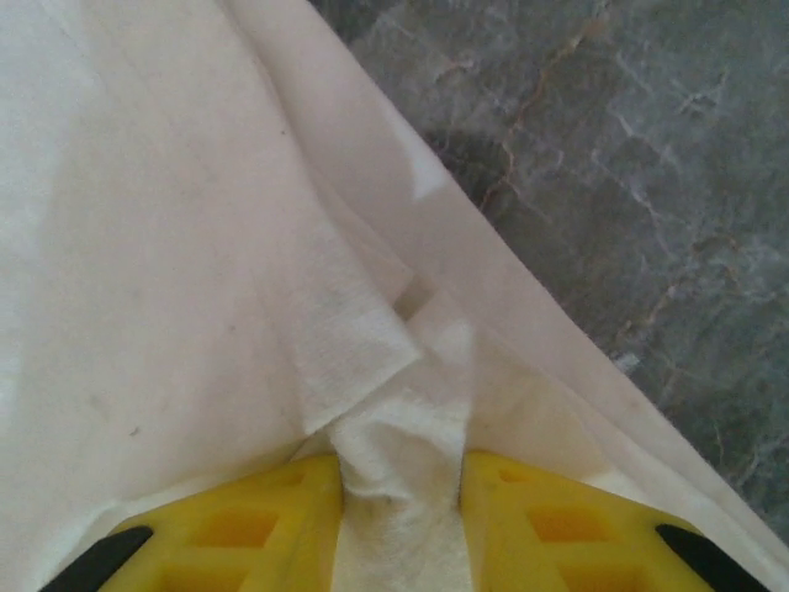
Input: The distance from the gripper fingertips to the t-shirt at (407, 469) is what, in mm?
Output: 8
